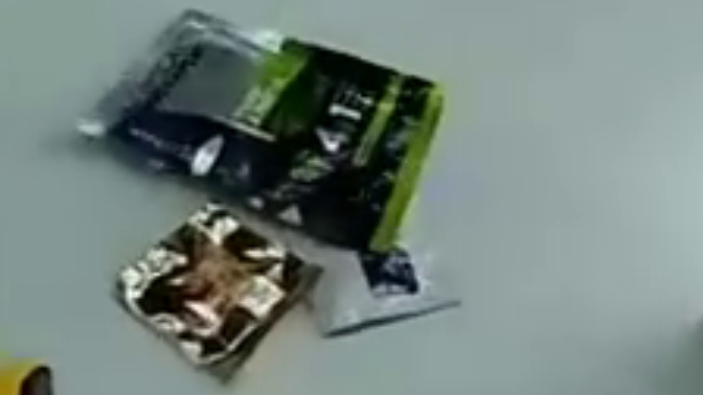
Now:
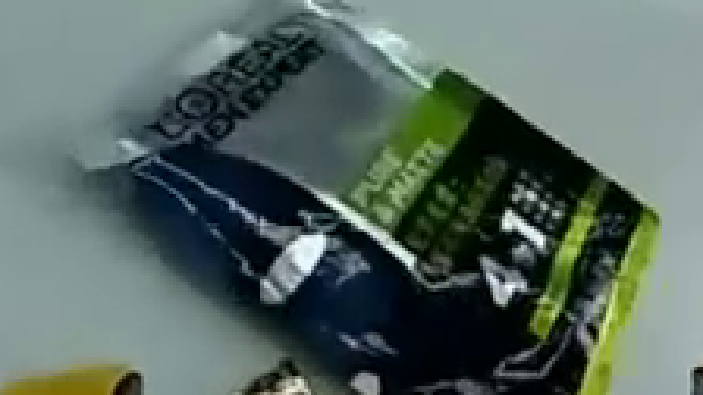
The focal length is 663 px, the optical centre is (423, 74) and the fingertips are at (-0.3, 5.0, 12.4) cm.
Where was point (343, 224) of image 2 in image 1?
[230, 129]
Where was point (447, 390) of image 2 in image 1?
[304, 199]
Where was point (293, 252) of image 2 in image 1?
[205, 148]
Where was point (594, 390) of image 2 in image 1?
[404, 187]
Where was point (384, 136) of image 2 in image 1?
[250, 82]
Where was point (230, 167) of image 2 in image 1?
[161, 118]
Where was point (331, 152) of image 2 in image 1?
[219, 96]
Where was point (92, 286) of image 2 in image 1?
[102, 190]
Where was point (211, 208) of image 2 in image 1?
[157, 137]
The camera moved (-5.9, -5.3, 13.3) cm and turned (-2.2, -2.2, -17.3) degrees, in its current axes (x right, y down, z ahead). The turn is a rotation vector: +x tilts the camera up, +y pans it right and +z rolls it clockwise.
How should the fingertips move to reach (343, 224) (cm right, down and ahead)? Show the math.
Same point in image 1: (230, 129)
Lens distortion: small
Corrected for the turn = (230, 129) rotated by (2.2, 2.2, 17.3) degrees = (253, 48)
Shift in y = 48 - 224 = -176 px
Pixels from centre = 48 - 74 = -26 px
Depth = (focal length * move down - pixels from centre * move ahead) / shift = (663 * (-5.3) - (-26) * 13.3) / (-176) = (-3513.9 - (-345.8)) / (-176) = -3168.1 / (-176) = 18.0 cm
Right of the camera = (x - centre x) * depth / focal length = (343 - 423) * 18.0 / 663 = -2.2 cm
Down from the camera = (y - centre y) * depth / focal length = (224 - 74) * 18.0 / 663 = 4.1 cm
Offset = (right, down, depth) - fingertips = (-2.2, 4.1, 18.0) - (-0.3, 5.0, 12.4) = (-1.9, -0.9, 5.6) cm
Would closing now pinch that exact spot? no
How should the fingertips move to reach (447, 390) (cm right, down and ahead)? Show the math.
Same point in image 1: (304, 199)
Lens distortion: too large to triangulate
Estimated depth: about 15.4 cm
Right of the camera: about 0.6 cm
Down from the camera: about 8.0 cm
Offset = (right, down, depth) - fingertips = (0.6, 8.0, 15.4) - (-0.3, 5.0, 12.4) = (0.9, 3.0, 3.0) cm
Would closing now pinch that exact spot? no
